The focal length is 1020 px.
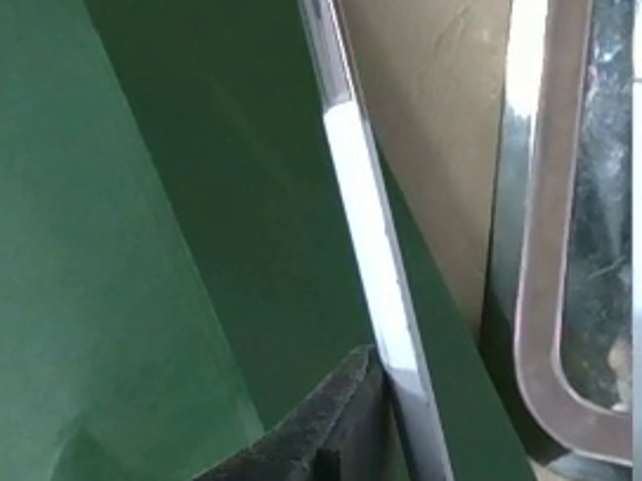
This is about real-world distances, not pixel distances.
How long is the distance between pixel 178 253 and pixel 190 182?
16 mm

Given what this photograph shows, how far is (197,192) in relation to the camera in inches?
8.57

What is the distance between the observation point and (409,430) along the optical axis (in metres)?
0.133

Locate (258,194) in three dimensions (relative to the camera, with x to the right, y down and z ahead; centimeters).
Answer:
(-1.2, -1.0, 23.0)

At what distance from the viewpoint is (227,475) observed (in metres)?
0.100

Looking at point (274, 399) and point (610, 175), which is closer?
point (274, 399)

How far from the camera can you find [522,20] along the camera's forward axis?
0.899 ft

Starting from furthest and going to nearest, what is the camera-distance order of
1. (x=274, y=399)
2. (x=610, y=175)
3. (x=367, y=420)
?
1. (x=610, y=175)
2. (x=274, y=399)
3. (x=367, y=420)

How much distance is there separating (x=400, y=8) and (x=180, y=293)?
12.5cm

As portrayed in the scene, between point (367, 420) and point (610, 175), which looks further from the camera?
point (610, 175)

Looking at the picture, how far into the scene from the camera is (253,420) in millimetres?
207

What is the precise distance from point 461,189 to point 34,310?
13.4 centimetres

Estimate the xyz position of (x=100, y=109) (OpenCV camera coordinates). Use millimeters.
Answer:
(-41, -25, 212)

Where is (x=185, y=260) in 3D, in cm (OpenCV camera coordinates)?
(-2.5, 0.4, 21.0)

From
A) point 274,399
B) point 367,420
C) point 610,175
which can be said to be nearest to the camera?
point 367,420

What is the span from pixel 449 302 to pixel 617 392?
0.056 meters

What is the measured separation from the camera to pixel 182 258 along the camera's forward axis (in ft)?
0.688

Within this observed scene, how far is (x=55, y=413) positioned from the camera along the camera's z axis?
20.1cm

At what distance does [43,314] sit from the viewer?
204 millimetres

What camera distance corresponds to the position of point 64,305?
0.671 feet
